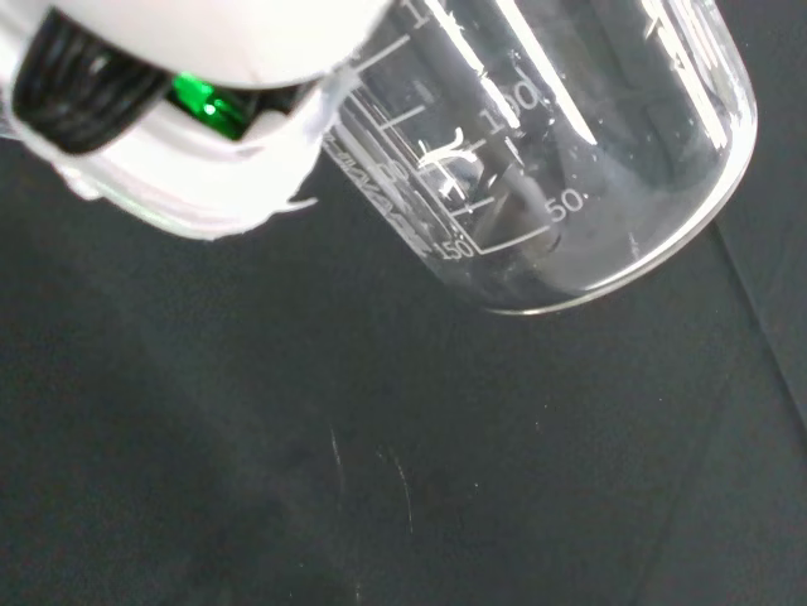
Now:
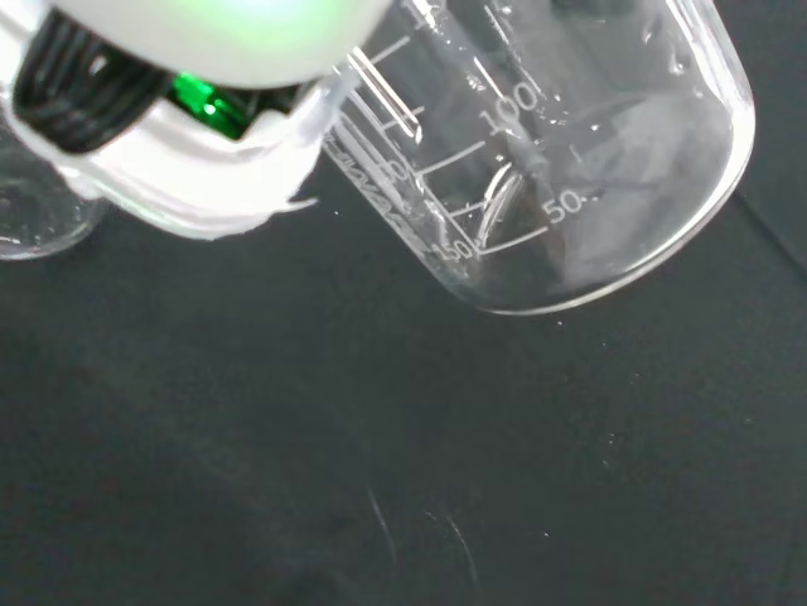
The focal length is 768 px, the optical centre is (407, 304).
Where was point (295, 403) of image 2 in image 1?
[276, 333]
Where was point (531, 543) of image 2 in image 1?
[462, 491]
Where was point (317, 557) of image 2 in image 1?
[274, 485]
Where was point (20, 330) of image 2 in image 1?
[13, 217]
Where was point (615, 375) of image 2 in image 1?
[561, 343]
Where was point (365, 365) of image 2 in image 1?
[345, 303]
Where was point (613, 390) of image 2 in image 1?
[556, 357]
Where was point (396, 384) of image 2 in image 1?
[371, 326]
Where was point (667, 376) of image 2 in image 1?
[603, 350]
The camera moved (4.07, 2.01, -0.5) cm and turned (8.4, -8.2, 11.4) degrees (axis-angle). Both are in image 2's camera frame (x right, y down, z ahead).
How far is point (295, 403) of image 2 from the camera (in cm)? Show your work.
In image 1: (276, 333)
Lens distortion: small
With the camera's turn undone = (276, 333) rotated by (-8.4, 8.2, -11.4) degrees = (405, 460)
Disparity in x = 405 - 295 = 110 px
Pixels from centre = 405 - 407 = -2 px
Depth = (focal length * move right - pixels from centre * move ahead) / disparity = (768 * 4.07 - (-2) * (-0.5)) / 110 = (3125.76 - 1) / 110 = 3124.76 / 110 = 28.4 cm
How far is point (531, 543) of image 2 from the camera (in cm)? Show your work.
In image 1: (462, 491)
Lens distortion: small
With the camera's turn undone = (462, 491) rotated by (-8.4, 8.2, -11.4) degrees = (630, 594)
Disparity in x = 630 - 531 = 99 px
Pixels from centre = 630 - 407 = 223 px
Depth = (focal length * move right - pixels from centre * move ahead) / disparity = (768 * 4.07 - 223 * (-0.5)) / 99 = (3125.76 - (-111.5)) / 99 = 3237.26 / 99 = 32.7 cm
